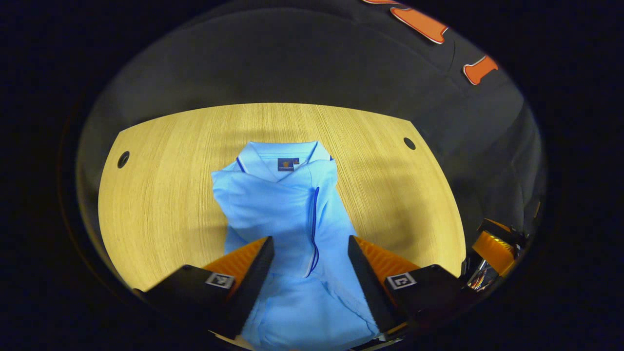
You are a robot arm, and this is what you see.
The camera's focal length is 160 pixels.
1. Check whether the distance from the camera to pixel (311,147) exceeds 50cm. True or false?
false
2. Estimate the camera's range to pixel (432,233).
28.8cm
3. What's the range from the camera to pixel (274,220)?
22.7cm
